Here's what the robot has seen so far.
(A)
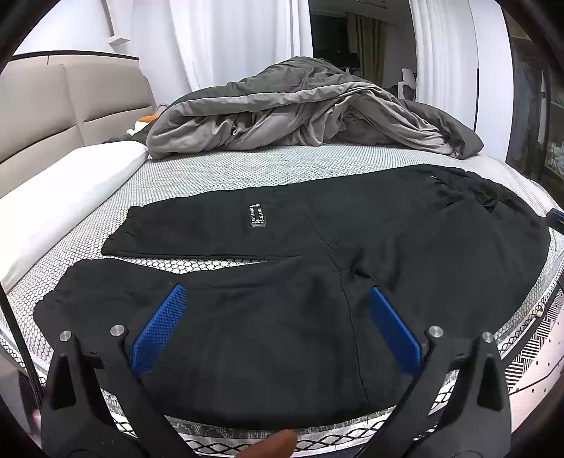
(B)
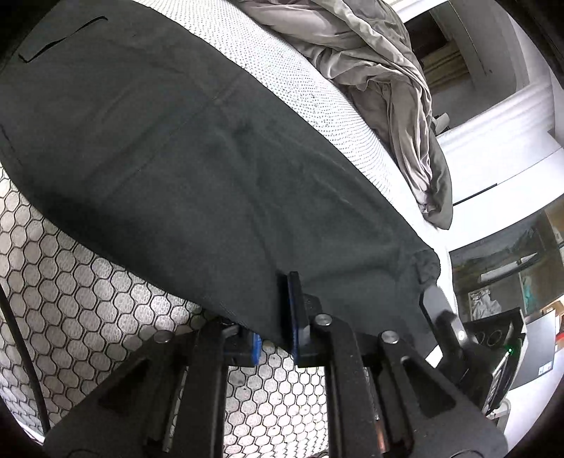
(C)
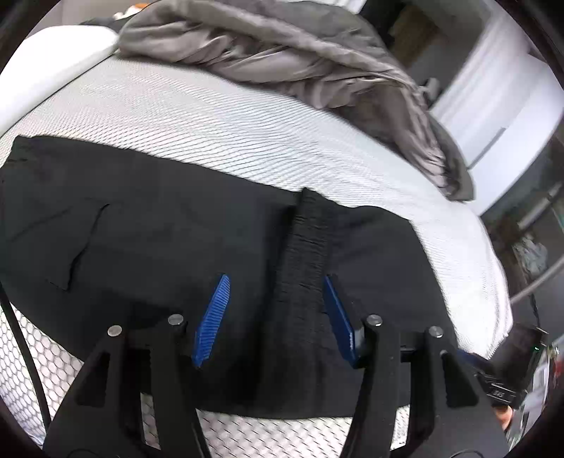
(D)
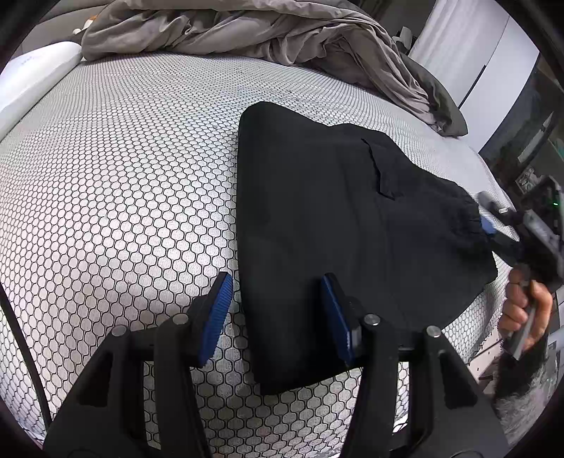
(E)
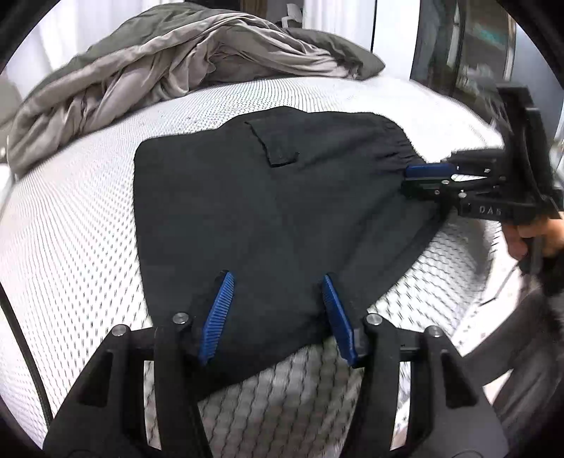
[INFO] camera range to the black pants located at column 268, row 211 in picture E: 146 mm.
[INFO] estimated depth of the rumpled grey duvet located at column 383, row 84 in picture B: 517 mm.
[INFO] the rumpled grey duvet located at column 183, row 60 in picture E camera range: 468 mm.
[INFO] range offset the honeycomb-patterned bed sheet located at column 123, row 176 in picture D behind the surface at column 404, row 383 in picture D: 39 mm.
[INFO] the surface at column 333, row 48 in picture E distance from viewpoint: 698 mm.
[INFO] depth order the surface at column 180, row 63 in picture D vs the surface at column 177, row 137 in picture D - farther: The surface at column 180, row 63 in picture D.
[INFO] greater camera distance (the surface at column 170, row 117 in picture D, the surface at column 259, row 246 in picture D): The surface at column 170, row 117 in picture D.
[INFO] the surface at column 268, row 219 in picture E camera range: 142 mm.
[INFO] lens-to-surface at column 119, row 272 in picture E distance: 160 mm.
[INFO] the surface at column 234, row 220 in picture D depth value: 187 mm.
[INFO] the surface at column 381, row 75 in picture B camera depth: 478 mm.
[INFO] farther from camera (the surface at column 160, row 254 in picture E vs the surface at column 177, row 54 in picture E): The surface at column 177, row 54 in picture E.
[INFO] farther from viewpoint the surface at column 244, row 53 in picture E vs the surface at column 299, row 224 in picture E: The surface at column 244, row 53 in picture E.
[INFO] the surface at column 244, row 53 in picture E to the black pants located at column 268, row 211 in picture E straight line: 724 mm.
